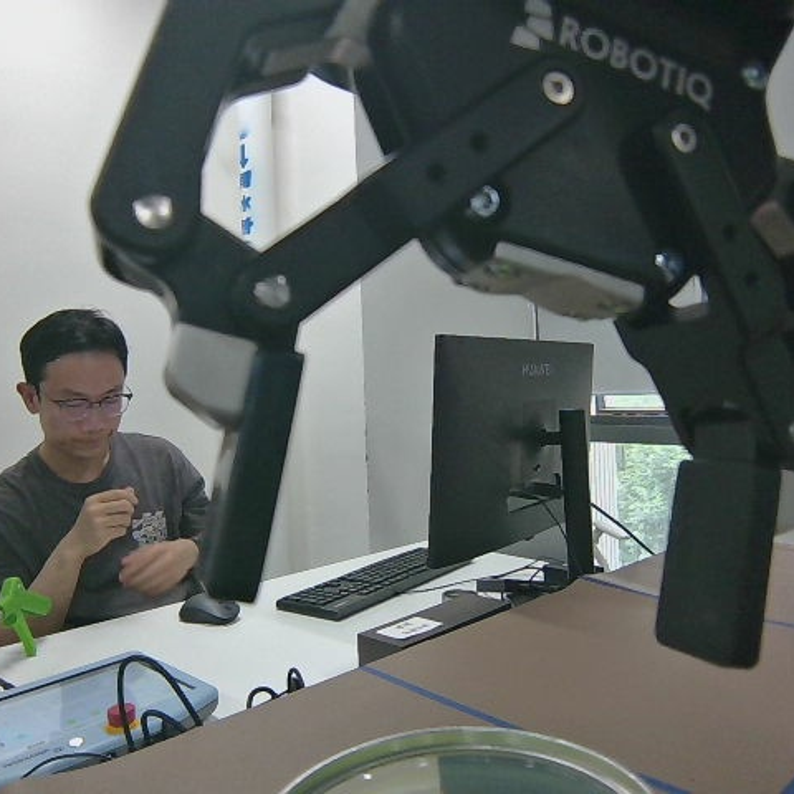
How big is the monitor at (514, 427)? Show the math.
Physical size: about 32.4 cm
Endpoints: (510, 551), (517, 339)
Size in pixels = sqrt((517 - 510)^2 + (551 - 339)^2) = 212 px
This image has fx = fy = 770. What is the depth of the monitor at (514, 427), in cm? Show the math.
Distance = focal length * physical size / size in pixels = 770 * 32.4 / 212 = 117.7 cm
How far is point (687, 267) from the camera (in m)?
0.137
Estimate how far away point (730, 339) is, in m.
0.137
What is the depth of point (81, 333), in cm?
138.0
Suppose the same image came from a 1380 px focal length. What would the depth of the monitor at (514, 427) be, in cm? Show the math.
Distance = focal length * physical size / size in pixels = 1380 * 32.4 / 212 = 210.9 cm
